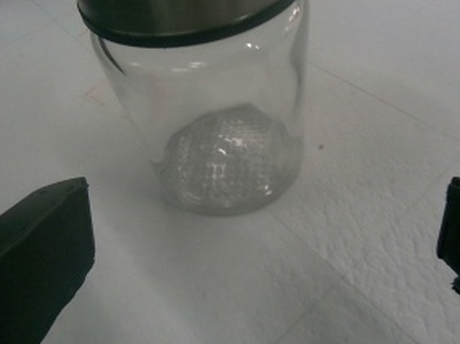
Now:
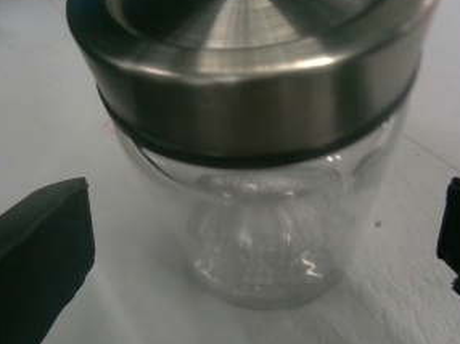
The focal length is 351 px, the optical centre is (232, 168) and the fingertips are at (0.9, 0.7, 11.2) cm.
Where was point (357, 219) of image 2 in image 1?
[303, 143]
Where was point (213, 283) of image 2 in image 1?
[186, 201]
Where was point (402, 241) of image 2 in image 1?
[340, 157]
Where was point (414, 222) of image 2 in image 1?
[349, 143]
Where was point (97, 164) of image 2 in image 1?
[83, 126]
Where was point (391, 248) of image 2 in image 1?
[331, 163]
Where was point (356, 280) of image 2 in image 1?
[302, 188]
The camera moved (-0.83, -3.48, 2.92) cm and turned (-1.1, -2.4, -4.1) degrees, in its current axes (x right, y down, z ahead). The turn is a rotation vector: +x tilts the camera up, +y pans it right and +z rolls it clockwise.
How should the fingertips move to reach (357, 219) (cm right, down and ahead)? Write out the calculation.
Same point in image 1: (303, 143)
Lens distortion: small
Without the rotation = (303, 143) rotated by (1.1, 2.4, 4.1) degrees = (320, 142)
Disparity in y = 142 − 219 = -77 px
Pixels from centre = 142 − 168 = -26 px
Depth = (focal length × move down − pixels from centre × move ahead) / disparity = (351 × (-3.48) − (-26) × 2.92) / (-77) = (-1221.48 − (-75.92)) / (-77) = -1145.56 / (-77) = 14.9 cm
Right of the camera = (x − centre x) × depth / focal length = (357 − 232) × 14.9 / 351 = 5.3 cm
Down from the camera = (y − centre y) × depth / focal length = (219 − 168) × 14.9 / 351 = 2.2 cm
From the fingertips = (right, down, depth) − fingertips = (5.3, 2.2, 14.9) − (0.9, 0.7, 11.2) = (4.4, 1.5, 3.7) cm
Is that point where the fingertips would close? no
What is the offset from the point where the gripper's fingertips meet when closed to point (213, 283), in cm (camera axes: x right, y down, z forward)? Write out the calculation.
Same point in image 1: (186, 201)
Lens distortion: small
Without the rotation = (186, 201) rotated by (1.1, 2.4, 4.1) degrees = (199, 191)
Disparity in y = 191 − 283 = -92 px
Pixels from centre = 191 − 168 = 23 px
Depth = (focal length × move down − pixels from centre × move ahead) / disparity = (351 × (-3.48) − 23 × 2.92) / (-92) = (-1221.48 − 67.16) / (-92) = -1288.64 / (-92) = 14.0 cm
Right of the camera = (x − centre x) × depth / focal length = (213 − 232) × 14.0 / 351 = -0.8 cm
Down from the camera = (y − centre y) × depth / focal length = (283 − 168) × 14.0 / 351 = 4.6 cm
From the fingertips = (right, down, depth) − fingertips = (-0.8, 4.6, 14.0) − (0.9, 0.7, 11.2) = (-1.7, 3.9, 2.8) cm
Is that point where the fingertips would close? no
